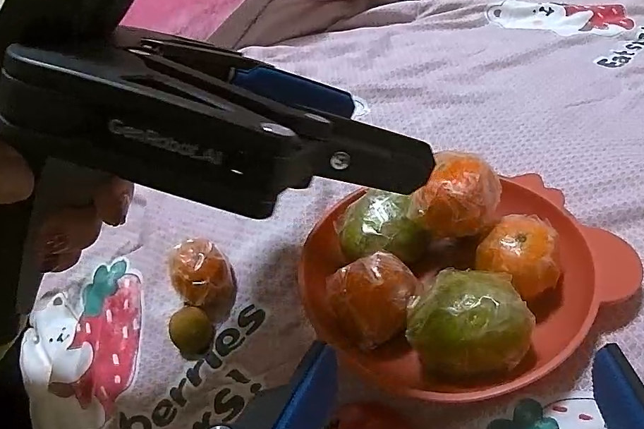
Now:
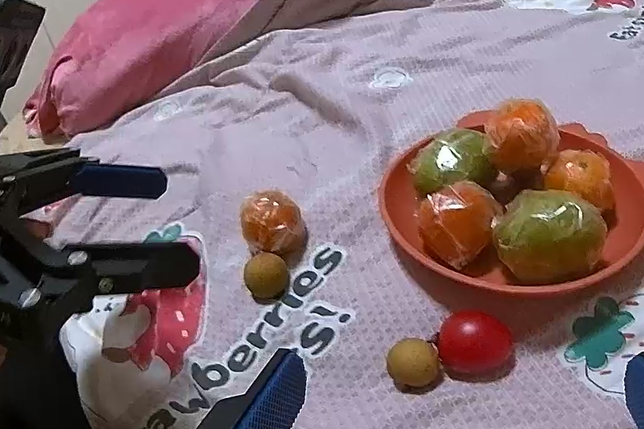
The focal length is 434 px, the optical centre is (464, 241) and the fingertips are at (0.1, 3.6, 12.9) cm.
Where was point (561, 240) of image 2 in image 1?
[471, 341]
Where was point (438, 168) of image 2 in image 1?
[361, 231]
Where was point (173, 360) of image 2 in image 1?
[106, 404]
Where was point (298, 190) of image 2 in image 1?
[231, 237]
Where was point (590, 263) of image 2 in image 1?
[510, 364]
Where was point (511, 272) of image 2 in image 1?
[423, 362]
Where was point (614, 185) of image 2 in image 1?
[559, 261]
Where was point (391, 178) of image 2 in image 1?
[319, 234]
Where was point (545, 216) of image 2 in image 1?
[455, 310]
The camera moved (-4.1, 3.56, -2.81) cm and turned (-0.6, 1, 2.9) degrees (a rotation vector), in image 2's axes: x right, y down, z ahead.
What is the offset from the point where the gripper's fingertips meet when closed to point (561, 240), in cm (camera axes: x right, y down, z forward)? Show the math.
Match in image 1: (471, 341)
Lens distortion: small
Without the rotation = (471, 341) rotated by (0.6, -1, -2.9) degrees = (468, 336)
Parallax in y = 336 - 240 = 96 px
Pixels from centre = 336 - 241 = 95 px
Depth = (focal length × move down - pixels from centre × move ahead) / parallax = (434 × 3.56 - 95 × (-2.81)) / 96 = (1545.04 - (-266.95)) / 96 = 1811.99 / 96 = 18.9 cm
Right of the camera = (x - centre x) × depth / focal length = (561 - 464) × 18.9 / 434 = 4.2 cm
Down from the camera = (y - centre y) × depth / focal length = (240 - 241) × 18.9 / 434 = 0.0 cm
Offset = (right, down, depth) - fingertips = (4.2, 0.0, 18.9) - (0.1, 3.6, 12.9) = (4.1, -3.6, 6.0) cm
Is that point where the fingertips would close? no
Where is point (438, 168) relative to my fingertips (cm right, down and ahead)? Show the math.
Match in image 1: (361, 231)
Lens distortion: small
Without the rotation = (361, 231) rotated by (0.6, -1, -2.9) degrees = (352, 232)
Parallax in x = 352 - 438 = -86 px
Pixels from centre = 352 - 464 = -112 px
Depth = (focal length × move right - pixels from centre × move ahead) / parallax = (434 × (-4.1) - (-112) × (-2.81)) / (-86) = (-1779.4 - 314.72) / (-86) = -2094.12 / (-86) = 24.4 cm
Right of the camera = (x - centre x) × depth / focal length = (438 - 464) × 24.4 / 434 = -1.5 cm
Down from the camera = (y - centre y) × depth / focal length = (168 - 241) × 24.4 / 434 = -4.1 cm
Offset = (right, down, depth) - fingertips = (-1.5, -4.1, 24.4) - (0.1, 3.6, 12.9) = (-1.6, -7.7, 11.5) cm
Is that point where the fingertips would close? no
